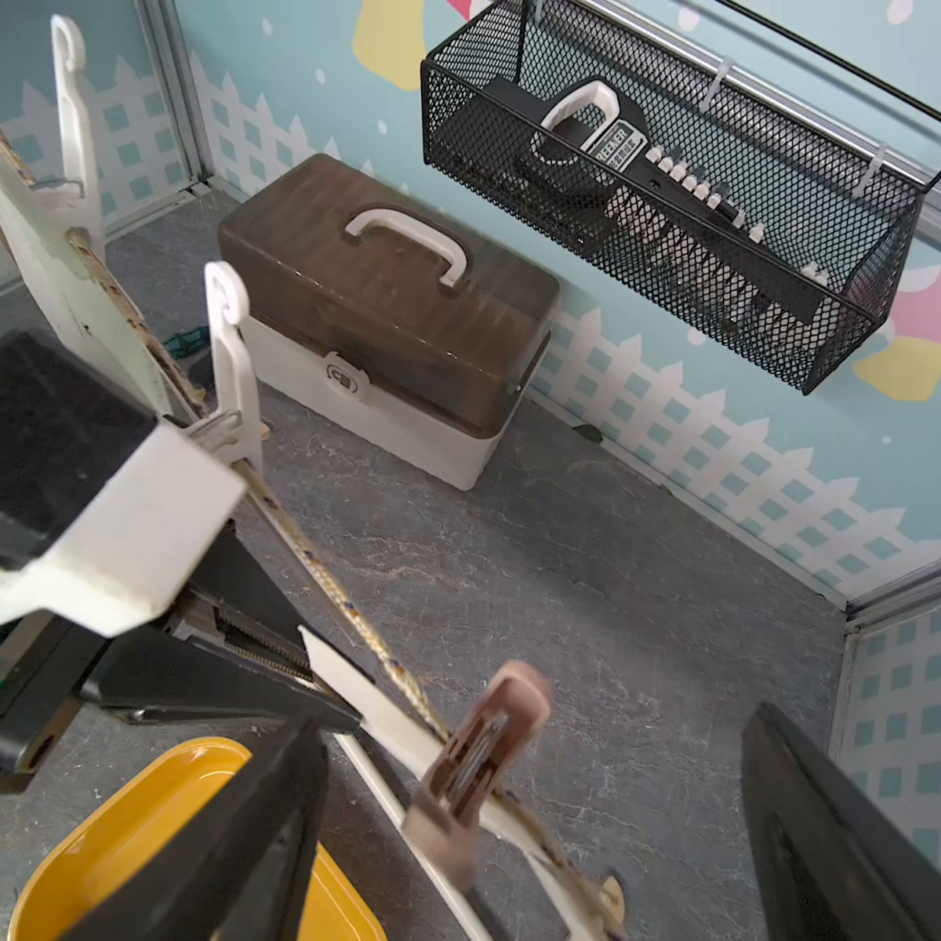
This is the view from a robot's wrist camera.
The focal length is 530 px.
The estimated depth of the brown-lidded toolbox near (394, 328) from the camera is 0.492m.
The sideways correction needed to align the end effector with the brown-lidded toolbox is 0.127m to the left.
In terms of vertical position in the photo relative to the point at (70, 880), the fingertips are further up.
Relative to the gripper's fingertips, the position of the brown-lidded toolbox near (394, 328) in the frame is higher.
